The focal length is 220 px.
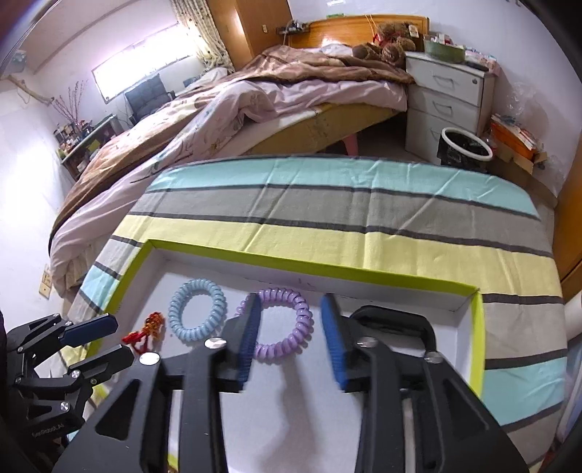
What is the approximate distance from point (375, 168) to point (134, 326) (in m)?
0.299

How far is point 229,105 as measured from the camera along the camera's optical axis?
54.6 cm

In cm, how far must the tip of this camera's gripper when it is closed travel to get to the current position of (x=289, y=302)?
2.2

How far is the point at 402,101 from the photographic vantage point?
2.553 feet

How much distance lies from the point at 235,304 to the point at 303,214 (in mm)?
102

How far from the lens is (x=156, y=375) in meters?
0.057

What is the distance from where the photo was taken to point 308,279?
14.6cm

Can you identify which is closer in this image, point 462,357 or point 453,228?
point 462,357

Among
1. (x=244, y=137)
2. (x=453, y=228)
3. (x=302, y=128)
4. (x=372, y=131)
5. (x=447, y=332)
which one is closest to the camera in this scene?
(x=447, y=332)

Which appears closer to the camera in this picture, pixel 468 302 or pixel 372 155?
pixel 468 302

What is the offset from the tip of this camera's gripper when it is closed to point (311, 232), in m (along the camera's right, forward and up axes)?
(0.018, 0.063, 0.046)

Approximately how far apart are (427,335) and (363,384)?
0.223ft

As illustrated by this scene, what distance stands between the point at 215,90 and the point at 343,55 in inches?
33.91

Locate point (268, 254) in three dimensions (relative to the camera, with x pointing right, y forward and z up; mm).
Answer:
(-17, 189, -8)

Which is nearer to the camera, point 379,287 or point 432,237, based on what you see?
point 379,287

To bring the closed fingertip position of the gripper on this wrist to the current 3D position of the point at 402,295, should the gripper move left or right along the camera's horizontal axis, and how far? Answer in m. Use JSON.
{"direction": "right", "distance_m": 0.069}

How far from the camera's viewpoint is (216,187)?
269 millimetres

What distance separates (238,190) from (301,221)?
9.6 cm

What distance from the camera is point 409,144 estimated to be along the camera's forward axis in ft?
3.283

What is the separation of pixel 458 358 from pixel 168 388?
6.20 inches

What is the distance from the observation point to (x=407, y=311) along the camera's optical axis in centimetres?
12.7

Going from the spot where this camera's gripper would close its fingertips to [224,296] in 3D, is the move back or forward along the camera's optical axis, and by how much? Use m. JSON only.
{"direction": "forward", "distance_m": 0.038}

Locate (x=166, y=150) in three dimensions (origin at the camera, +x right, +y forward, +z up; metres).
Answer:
(-0.346, 0.522, 0.264)

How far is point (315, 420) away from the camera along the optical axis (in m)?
0.102

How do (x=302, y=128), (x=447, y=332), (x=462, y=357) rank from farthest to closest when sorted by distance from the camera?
1. (x=302, y=128)
2. (x=447, y=332)
3. (x=462, y=357)

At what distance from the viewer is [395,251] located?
162mm

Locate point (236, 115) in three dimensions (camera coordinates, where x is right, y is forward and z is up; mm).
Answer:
(-162, 597, 399)
